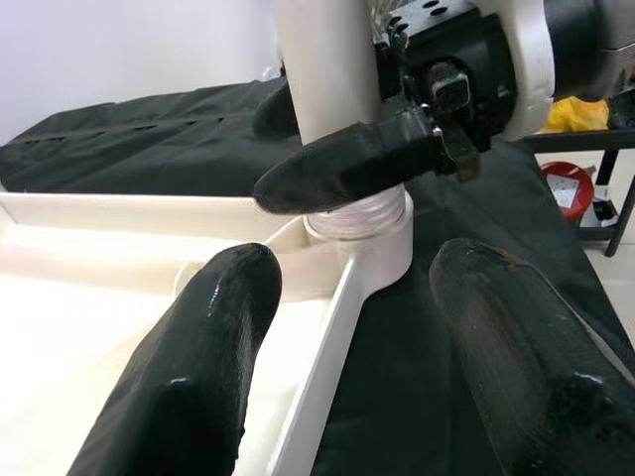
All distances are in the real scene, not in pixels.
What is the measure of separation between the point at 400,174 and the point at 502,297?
0.249 ft

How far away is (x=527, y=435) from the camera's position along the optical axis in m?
0.061

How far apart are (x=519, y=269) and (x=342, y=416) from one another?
11.7 centimetres

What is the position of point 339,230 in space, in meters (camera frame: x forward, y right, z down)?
(0.191, 0.009, -0.003)

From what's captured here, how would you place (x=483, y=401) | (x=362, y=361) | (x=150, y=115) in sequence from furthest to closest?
(x=150, y=115)
(x=362, y=361)
(x=483, y=401)

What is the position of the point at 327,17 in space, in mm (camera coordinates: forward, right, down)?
(146, 3, -81)

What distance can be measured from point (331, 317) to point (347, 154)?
0.066 m

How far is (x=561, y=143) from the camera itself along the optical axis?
0.855 metres

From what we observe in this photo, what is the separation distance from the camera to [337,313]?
0.168 metres

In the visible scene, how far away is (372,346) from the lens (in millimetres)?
190

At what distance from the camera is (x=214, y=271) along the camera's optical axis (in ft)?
0.259

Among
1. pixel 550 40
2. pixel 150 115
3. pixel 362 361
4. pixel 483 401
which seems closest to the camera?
pixel 483 401

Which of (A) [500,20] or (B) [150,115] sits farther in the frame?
(B) [150,115]

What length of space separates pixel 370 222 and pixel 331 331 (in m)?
0.055

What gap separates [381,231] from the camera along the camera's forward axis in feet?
0.629

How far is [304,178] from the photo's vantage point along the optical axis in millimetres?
146

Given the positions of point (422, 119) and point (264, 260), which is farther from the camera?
point (422, 119)

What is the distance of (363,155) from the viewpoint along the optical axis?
136 millimetres

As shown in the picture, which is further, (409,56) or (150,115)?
(150,115)

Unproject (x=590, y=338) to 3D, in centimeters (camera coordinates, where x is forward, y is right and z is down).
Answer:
(6.1, 4.1, 1.5)

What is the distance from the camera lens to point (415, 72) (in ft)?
0.474

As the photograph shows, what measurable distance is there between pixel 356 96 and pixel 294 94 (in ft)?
0.088

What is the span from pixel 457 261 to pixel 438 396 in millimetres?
97
